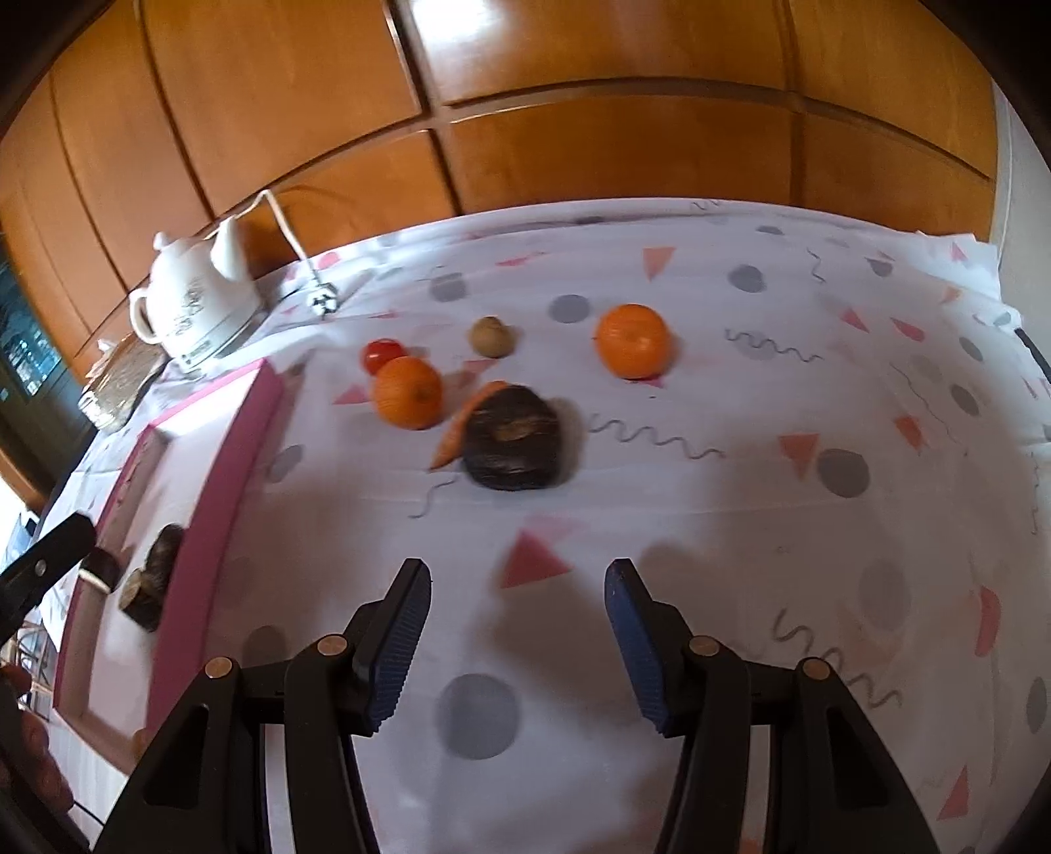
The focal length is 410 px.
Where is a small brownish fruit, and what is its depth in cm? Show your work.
Location: (492, 336)
Edge pixels: (471, 326), (514, 352)
Size in pixels = sqrt((514 - 471)^2 + (352 - 326)^2) = 50 px
Actual size: about 3.1 cm
Depth = focal length * actual size / size in pixels = 410 * 3.1 / 50 = 25.4 cm
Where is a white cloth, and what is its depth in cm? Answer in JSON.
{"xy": [756, 525], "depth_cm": 14.2}
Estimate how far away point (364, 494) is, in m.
0.192
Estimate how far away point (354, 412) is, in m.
0.237
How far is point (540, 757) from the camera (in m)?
0.103
